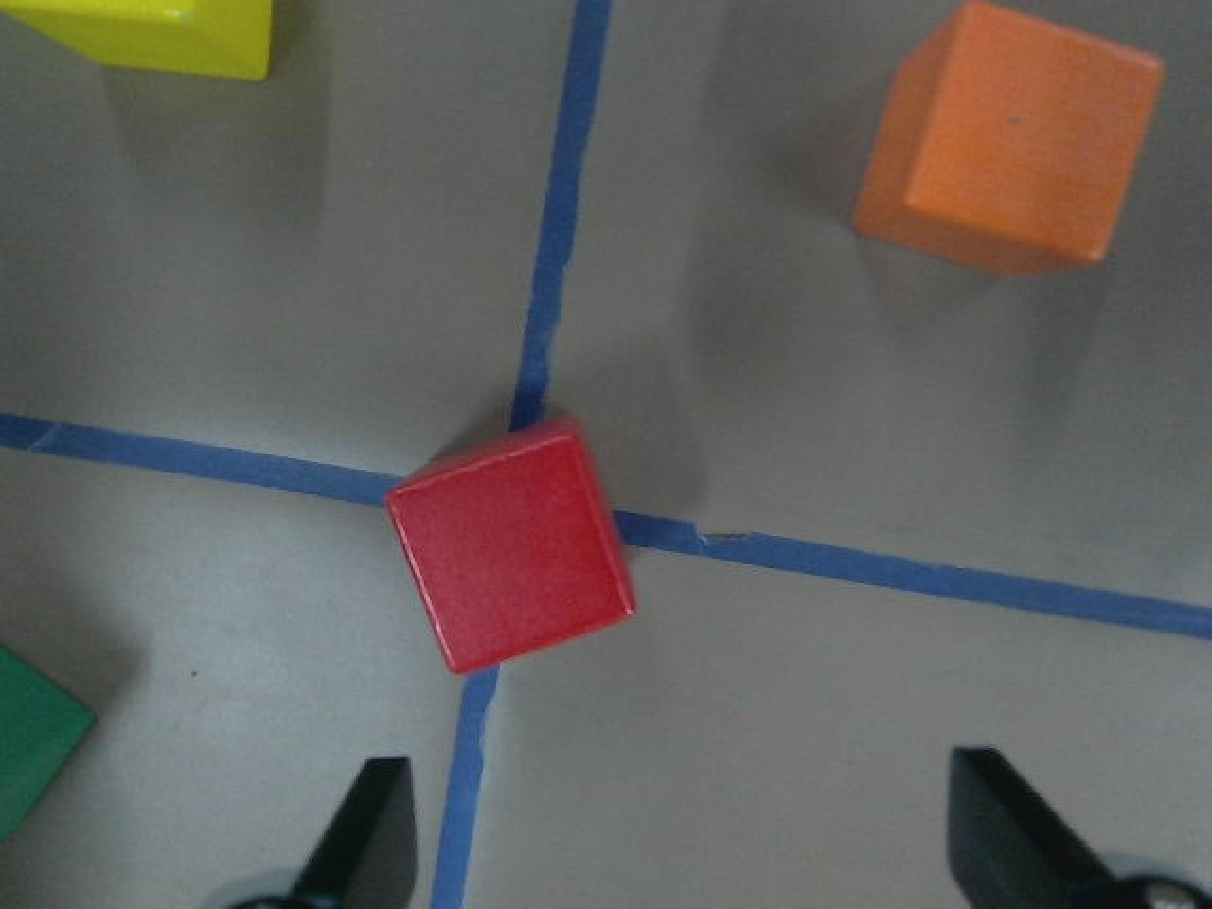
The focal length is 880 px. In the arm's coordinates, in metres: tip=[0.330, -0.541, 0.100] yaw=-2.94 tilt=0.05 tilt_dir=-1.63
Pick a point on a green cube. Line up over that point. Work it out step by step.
Green cube: at (44, 720)
Where the gripper would land: (646, 622)
Error right in the picture ≈ -0.175 m
Error up in the picture ≈ -0.020 m
Picture right, in the arm's axes = (cos(yaw), sin(yaw)) = (cos(-2.94), sin(-2.94)) = (-0.980, -0.200)
Picture up, in the arm's axes = (-sin(yaw), cos(yaw)) = (0.200, -0.980)
Move = error right × picture right + error up × picture up = -0.175 × (-0.980, -0.200) + (-0.020) × (0.200, -0.980) = (0.167, 0.055) m
Target = tip + move = (0.330, -0.541) + (0.167, 0.055) = (0.497, -0.486) m
Distance to move = √(0.167² + 0.055²) = 0.176 m
Lined up to begin with (within 0.02 m)? 0.176 ≥ 0.02, so no
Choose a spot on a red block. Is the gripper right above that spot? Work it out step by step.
Red block: at (506, 531)
Where the gripper would land: (646, 622)
Error right in the picture ≈ -0.035 m
Error up in the picture ≈ 0.037 m
Picture right, in the arm's axes = (cos(yaw), sin(yaw)) = (cos(-2.94), sin(-2.94)) = (-0.980, -0.200)
Picture up, in the arm's axes = (-sin(yaw), cos(yaw)) = (0.200, -0.980)
Move = error right × picture right + error up × picture up = -0.035 × (-0.980, -0.200) + 0.037 × (0.200, -0.980) = (0.042, -0.029) m
Target = tip + move = (0.330, -0.541) + (0.042, -0.029) = (0.372, -0.570) m
Distance to move = √(0.042² + (-0.029)²) = 0.051 m
Lined up (within 0.02 m)? 0.051 ≥ 0.02, so no
